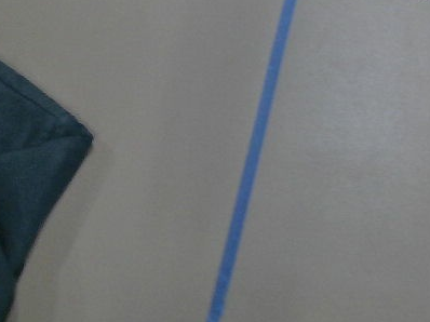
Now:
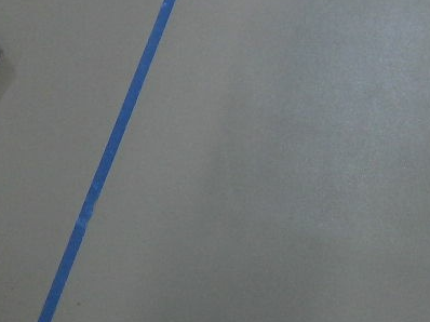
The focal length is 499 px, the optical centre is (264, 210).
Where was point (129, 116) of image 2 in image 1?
[247, 196]
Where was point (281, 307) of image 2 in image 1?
out of view
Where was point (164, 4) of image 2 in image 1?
[268, 71]
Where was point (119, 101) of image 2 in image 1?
[234, 180]
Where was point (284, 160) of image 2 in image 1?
[425, 231]
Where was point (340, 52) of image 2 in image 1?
out of view
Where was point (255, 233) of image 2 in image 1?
[407, 316]
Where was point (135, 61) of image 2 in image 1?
[245, 134]
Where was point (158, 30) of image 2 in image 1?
[265, 99]
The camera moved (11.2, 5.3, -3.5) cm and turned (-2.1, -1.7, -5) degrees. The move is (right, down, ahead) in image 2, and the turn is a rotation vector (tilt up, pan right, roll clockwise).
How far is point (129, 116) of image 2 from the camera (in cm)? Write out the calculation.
In image 1: (247, 196)
Lens distortion: small
Without the rotation = (247, 196) rotated by (2.1, 1.7, 5) degrees = (264, 177)
Shift in x = 264 - 129 = 135 px
Pixels from centre = 264 - 264 = 0 px
Depth = (focal length * move right - pixels from centre * move ahead) / shift = (499 * 11.2 - 0 * (-3.5)) / 135 = (5588.8 - 0) / 135 = 5588.8 / 135 = 41.4 cm
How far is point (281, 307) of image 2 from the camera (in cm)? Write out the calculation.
In image 1: out of view, so can't triangulate
Estimated depth ~ 37.4 cm
